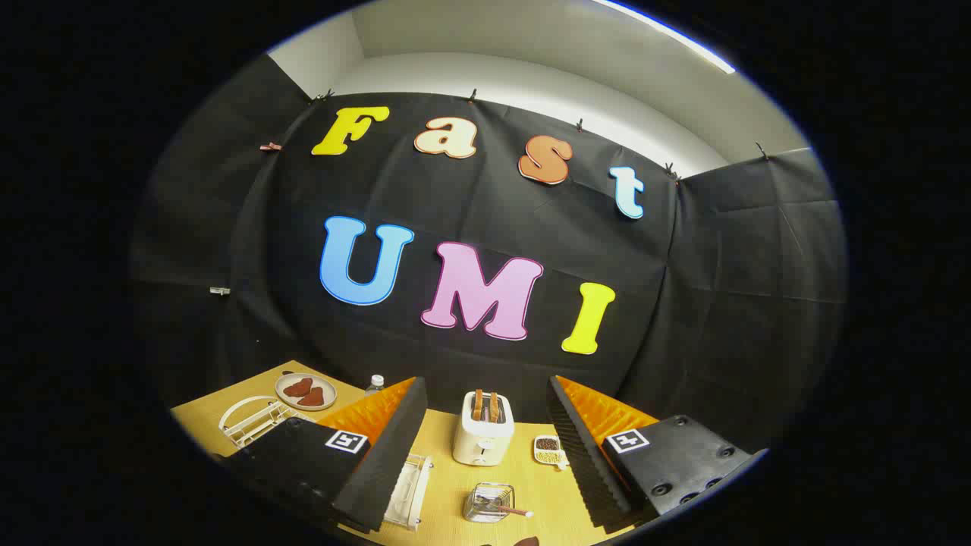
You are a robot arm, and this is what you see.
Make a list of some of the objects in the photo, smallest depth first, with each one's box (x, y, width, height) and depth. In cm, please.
1. white toaster: [453, 391, 61, 75]; 39.9 cm
2. blue letter U: [320, 216, 94, 90]; 68.6 cm
3. pink letter M: [421, 242, 122, 98]; 75.0 cm

